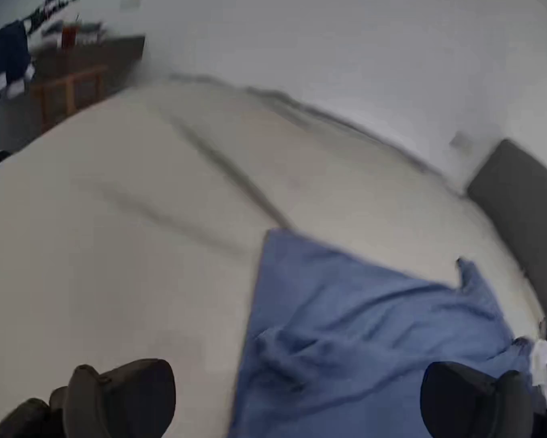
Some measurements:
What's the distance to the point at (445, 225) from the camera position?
660 millimeters

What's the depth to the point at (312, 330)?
254 millimeters

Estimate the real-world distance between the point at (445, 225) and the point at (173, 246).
833 millimeters

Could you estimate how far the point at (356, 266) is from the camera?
365 millimeters

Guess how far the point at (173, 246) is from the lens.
314 millimeters

